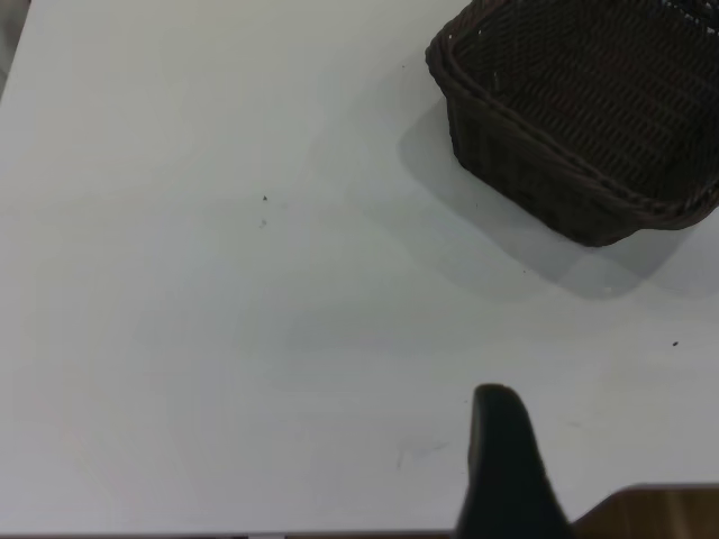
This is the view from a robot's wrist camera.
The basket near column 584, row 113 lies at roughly 0.52 m from the camera.
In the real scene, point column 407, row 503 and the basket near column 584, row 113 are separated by 0.31 m, point to point.
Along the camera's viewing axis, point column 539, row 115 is 0.52 m out.
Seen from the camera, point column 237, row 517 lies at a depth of 0.41 m.
